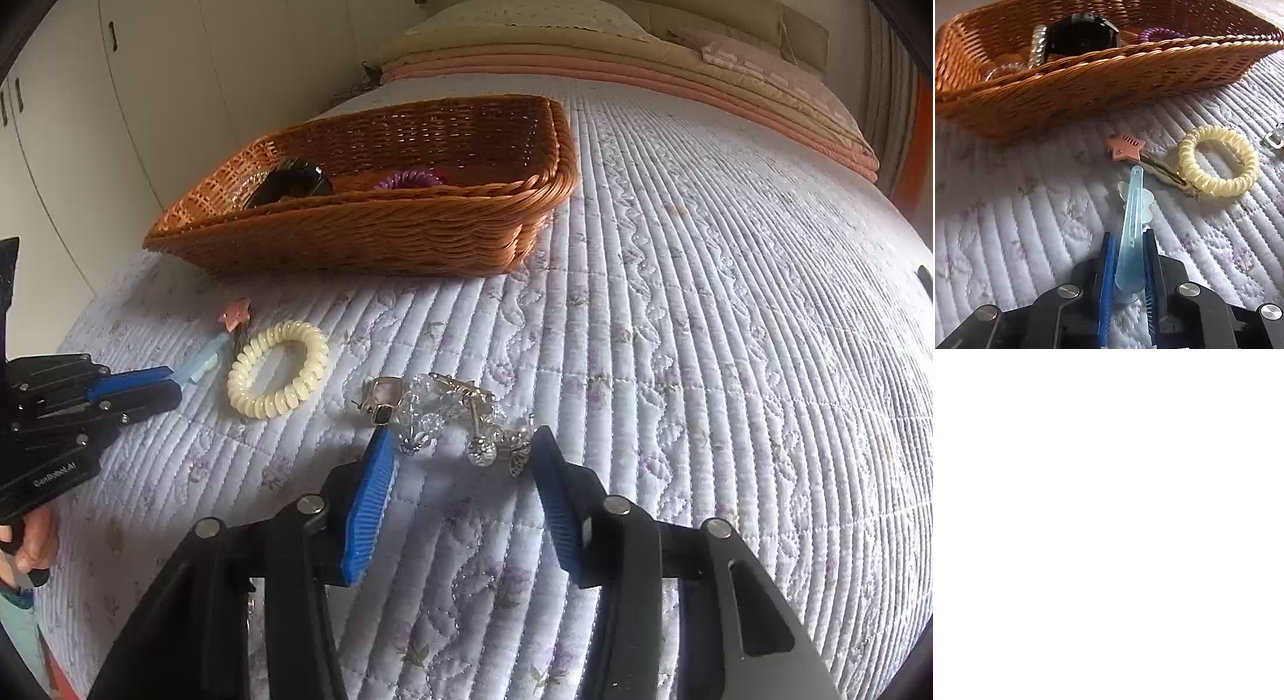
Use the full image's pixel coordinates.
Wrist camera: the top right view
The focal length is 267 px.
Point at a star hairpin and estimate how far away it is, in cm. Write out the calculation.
Pixel: (1126, 146)
Edges: (1107, 146), (1140, 148)
Size in the image = sqrt((1140 - 1107)**2 + (148 - 146)**2) = 33 px
Actual size ~ 2.0 cm
Depth = focal length * actual size / size in the image = 267 * 2.0 / 33 = 16.2 cm
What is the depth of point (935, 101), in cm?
10.0
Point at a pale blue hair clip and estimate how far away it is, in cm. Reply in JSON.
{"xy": [1133, 221], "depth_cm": 12.9}
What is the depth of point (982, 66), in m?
0.212
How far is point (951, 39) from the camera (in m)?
0.168
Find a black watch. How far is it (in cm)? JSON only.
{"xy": [1083, 34], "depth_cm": 17.2}
